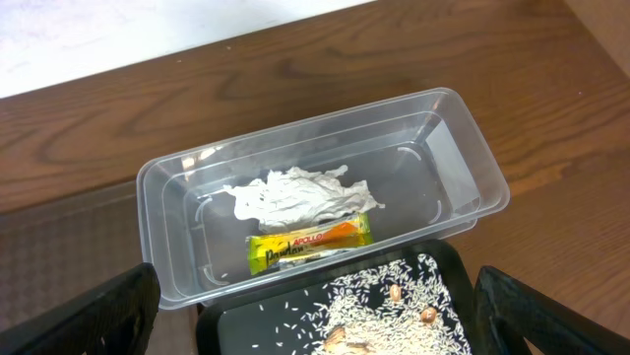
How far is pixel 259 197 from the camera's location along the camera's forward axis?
0.371m

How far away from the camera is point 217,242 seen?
364mm

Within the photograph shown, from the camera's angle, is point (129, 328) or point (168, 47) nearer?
point (129, 328)

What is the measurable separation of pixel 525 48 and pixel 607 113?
0.476 ft

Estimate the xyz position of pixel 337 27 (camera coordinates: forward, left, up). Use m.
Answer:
(0.489, -0.038, 0.229)

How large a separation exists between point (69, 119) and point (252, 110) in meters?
0.244

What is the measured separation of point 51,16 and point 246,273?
368mm

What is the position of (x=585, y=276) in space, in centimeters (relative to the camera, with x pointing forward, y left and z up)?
(36.5, -31.5, -11.5)

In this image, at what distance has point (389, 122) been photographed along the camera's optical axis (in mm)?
357

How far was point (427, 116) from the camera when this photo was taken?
0.358 m

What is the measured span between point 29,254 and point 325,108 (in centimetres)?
39.2

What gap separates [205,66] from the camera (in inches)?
18.04

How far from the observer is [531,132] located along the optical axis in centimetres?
43.2

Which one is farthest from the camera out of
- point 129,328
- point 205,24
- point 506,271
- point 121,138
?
point 205,24

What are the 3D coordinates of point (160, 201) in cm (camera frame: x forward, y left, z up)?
(30.0, 14.2, -2.4)

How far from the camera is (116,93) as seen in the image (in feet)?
1.442

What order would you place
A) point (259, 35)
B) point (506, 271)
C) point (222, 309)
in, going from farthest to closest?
point (259, 35), point (506, 271), point (222, 309)

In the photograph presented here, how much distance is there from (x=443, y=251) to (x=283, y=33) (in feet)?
1.242

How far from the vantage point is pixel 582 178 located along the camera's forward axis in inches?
16.09

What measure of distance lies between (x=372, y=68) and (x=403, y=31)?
3.53 inches

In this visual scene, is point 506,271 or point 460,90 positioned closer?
point 506,271

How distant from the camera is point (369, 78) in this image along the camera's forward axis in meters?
0.457

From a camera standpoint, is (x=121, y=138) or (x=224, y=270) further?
(x=121, y=138)
